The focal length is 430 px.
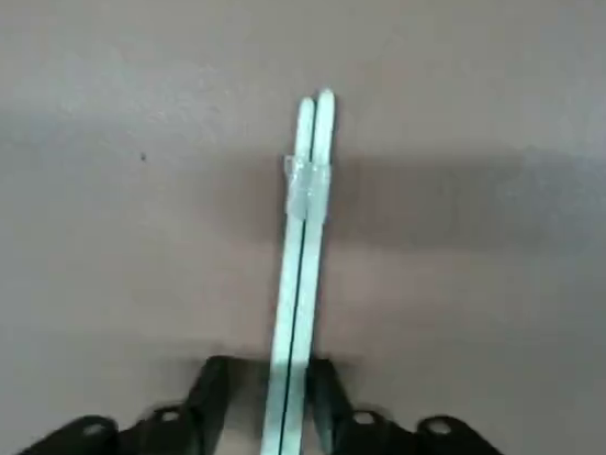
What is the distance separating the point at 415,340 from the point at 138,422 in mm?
110

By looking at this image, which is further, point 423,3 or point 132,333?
point 132,333

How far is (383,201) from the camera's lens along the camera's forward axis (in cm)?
14.5

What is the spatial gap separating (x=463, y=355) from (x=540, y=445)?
47 millimetres

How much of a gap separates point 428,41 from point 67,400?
0.183 metres

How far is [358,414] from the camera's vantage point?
10.6 cm

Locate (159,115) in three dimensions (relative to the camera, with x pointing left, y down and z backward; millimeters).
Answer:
(48, -37, -143)

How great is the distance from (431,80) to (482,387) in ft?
0.358

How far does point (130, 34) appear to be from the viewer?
13.9 cm

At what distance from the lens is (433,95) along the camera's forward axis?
139 mm

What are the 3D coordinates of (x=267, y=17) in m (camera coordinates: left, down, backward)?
(0.011, -0.067, -0.137)

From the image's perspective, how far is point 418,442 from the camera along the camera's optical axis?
9.7 centimetres

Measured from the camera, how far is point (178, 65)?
14.0 cm

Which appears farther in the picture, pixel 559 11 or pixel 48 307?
pixel 48 307

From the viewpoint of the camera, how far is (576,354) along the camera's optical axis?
0.151 metres

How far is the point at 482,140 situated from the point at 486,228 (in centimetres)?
2.9

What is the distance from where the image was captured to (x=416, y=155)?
0.466ft

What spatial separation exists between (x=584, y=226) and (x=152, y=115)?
5.91 inches

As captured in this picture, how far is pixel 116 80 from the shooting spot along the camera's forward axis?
0.142 metres

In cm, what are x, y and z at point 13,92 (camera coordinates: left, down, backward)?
(9.8, -4.6, -14.3)
